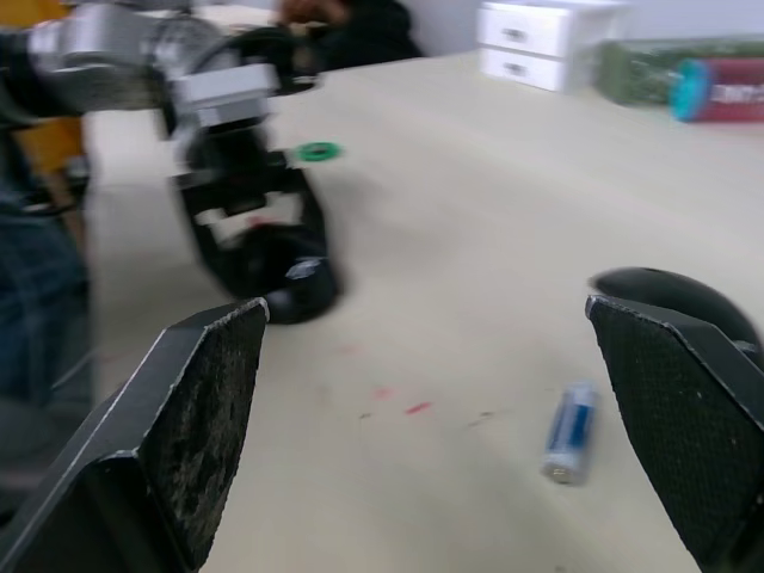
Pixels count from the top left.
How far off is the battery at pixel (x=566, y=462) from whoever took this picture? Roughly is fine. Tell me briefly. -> The depth is 0.19 meters.
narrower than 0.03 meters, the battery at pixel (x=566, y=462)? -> yes
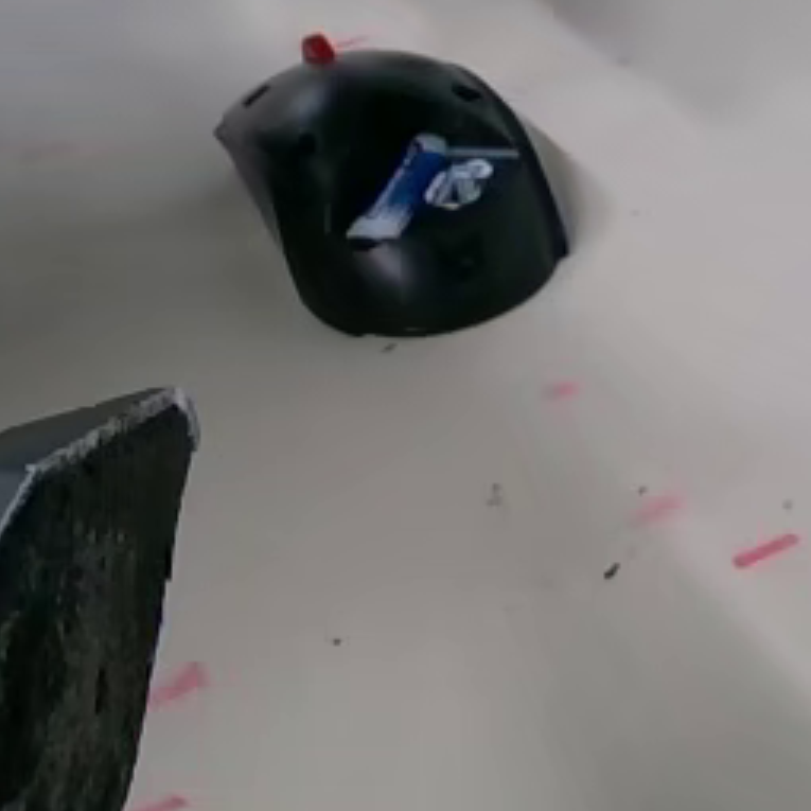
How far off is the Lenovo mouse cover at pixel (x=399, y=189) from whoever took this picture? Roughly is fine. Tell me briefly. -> The depth is 0.26 meters.
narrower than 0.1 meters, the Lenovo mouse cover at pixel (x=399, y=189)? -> yes
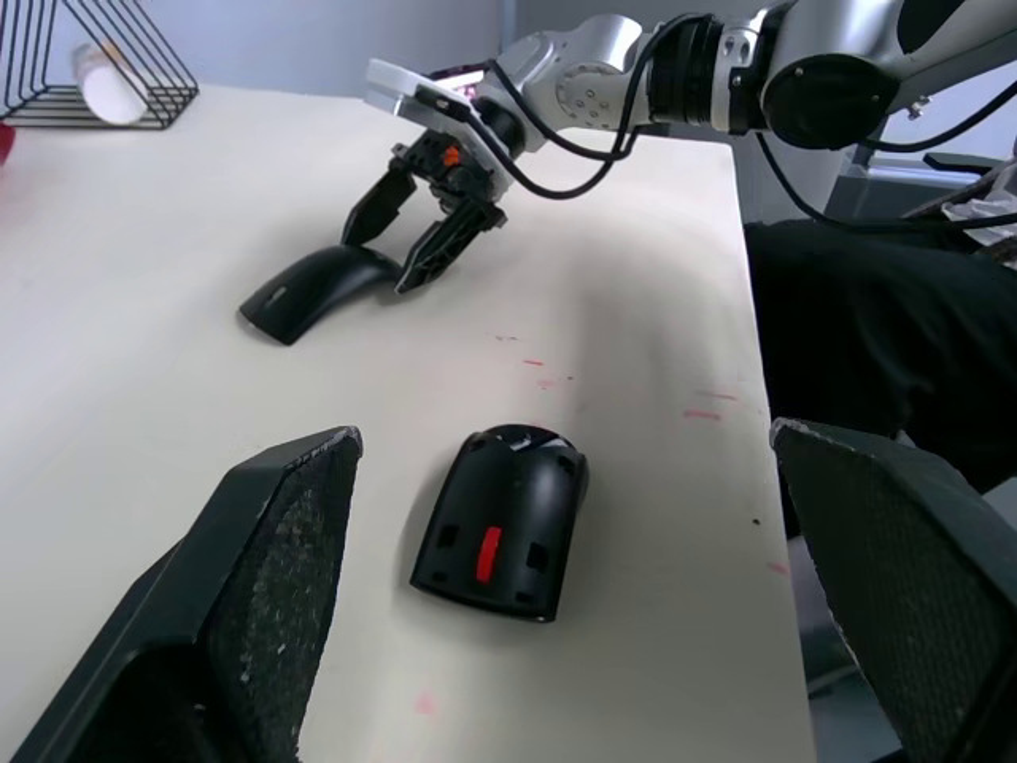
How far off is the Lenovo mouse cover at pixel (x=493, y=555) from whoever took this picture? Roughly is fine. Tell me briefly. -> The depth is 0.24 meters.
